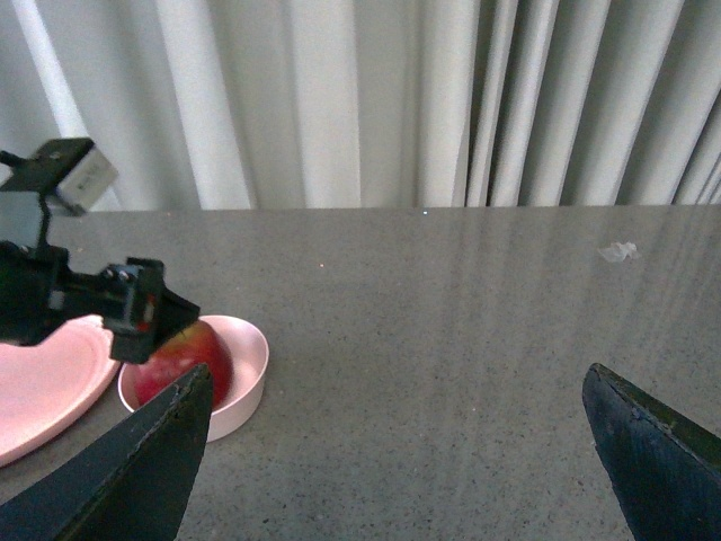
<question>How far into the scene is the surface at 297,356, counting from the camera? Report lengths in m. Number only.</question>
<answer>0.440</answer>
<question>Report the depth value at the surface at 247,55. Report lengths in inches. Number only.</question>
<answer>24.6</answer>
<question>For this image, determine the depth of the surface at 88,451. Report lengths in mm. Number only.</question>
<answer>71</answer>
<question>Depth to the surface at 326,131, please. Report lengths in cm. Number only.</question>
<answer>65.4</answer>
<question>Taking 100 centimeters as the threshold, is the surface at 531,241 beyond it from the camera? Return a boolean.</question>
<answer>false</answer>
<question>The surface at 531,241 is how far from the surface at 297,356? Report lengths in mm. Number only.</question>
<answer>386</answer>
